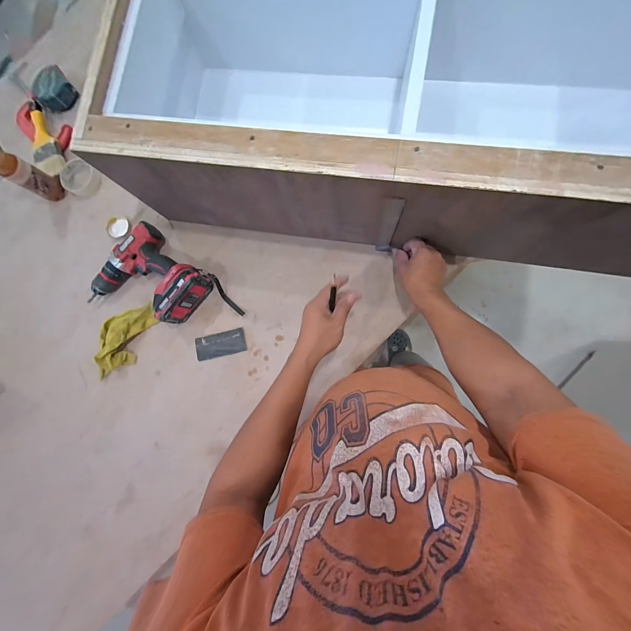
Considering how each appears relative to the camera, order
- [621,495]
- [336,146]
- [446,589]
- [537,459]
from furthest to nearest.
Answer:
[336,146] → [537,459] → [621,495] → [446,589]

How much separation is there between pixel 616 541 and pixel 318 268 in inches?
20.73

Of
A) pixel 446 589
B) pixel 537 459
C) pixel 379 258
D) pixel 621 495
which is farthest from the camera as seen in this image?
pixel 379 258

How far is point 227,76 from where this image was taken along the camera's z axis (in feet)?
2.26

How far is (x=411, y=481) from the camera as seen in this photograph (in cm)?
26.5

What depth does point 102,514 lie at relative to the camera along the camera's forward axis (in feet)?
2.14

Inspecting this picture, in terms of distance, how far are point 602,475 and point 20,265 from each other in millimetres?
1055

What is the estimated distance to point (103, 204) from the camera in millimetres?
694

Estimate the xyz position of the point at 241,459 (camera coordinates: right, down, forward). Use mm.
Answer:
(-93, 182, 354)

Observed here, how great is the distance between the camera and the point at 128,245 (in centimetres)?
60.2

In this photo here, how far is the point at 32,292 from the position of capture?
671 mm

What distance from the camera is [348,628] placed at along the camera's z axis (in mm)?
168

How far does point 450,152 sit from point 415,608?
0.45 metres

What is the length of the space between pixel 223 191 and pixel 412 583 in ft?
1.72

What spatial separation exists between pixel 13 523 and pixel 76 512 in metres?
0.15

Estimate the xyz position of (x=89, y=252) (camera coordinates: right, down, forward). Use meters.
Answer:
(-0.565, -0.157, 0.700)

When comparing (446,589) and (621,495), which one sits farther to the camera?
(621,495)

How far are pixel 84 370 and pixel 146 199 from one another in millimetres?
431

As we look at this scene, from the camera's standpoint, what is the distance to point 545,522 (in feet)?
0.59

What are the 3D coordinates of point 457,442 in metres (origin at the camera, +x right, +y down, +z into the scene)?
(0.150, 0.134, 0.296)

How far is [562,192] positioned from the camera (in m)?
0.34

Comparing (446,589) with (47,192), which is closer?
(446,589)

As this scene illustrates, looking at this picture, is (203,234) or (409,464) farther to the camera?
(203,234)
